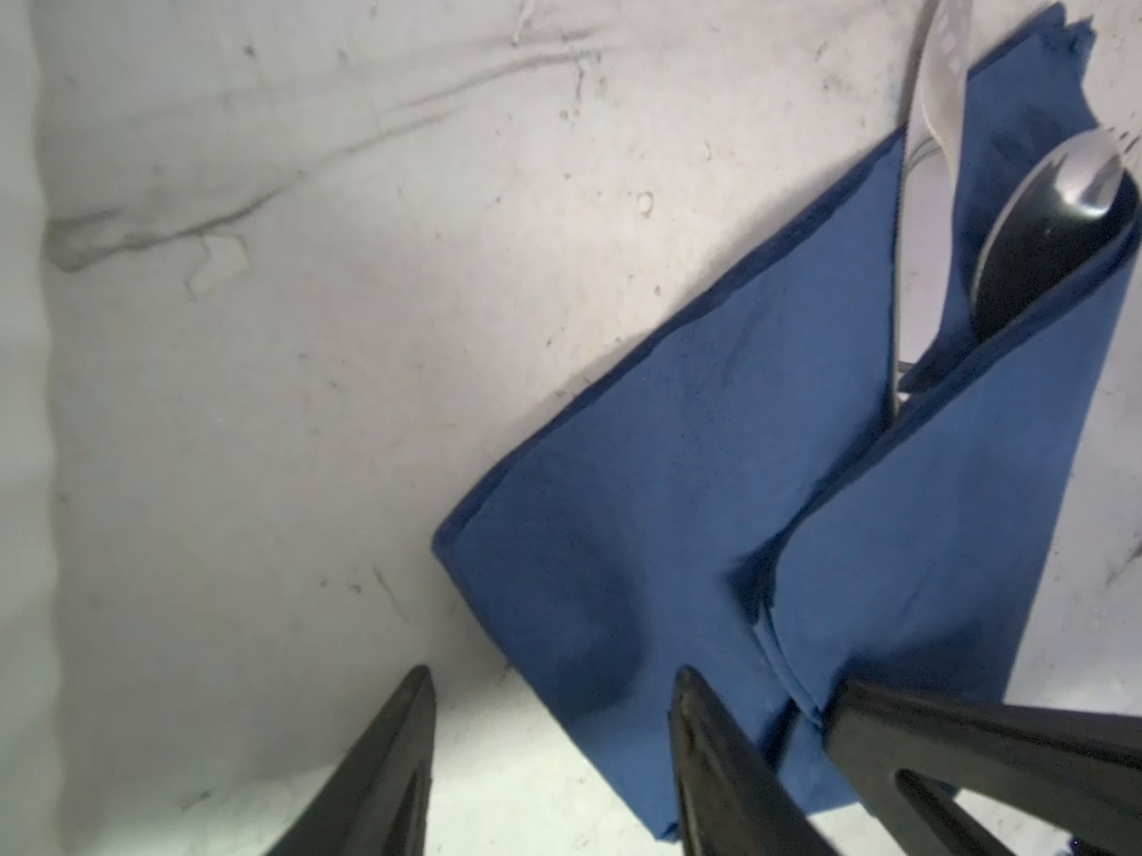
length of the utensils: 48 millimeters
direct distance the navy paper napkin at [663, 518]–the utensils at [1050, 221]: 124 millimeters
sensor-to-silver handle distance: 117 millimeters
